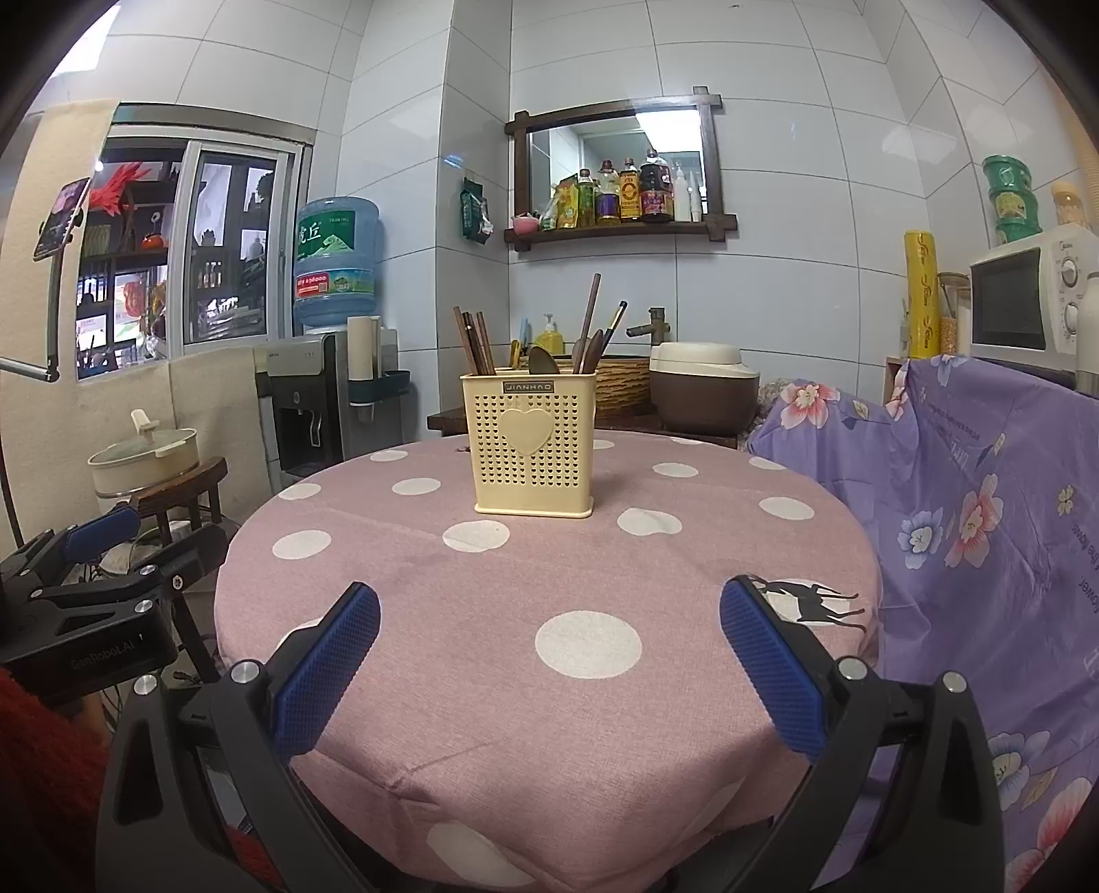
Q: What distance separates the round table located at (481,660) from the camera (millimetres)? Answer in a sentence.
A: The camera is separated from the round table by 242 millimeters.
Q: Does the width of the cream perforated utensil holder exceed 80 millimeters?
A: Yep
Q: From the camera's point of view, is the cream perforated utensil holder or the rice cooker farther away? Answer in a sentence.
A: In this photo, of the rice cooker and the cream perforated utensil holder, the more distant one is the rice cooker.
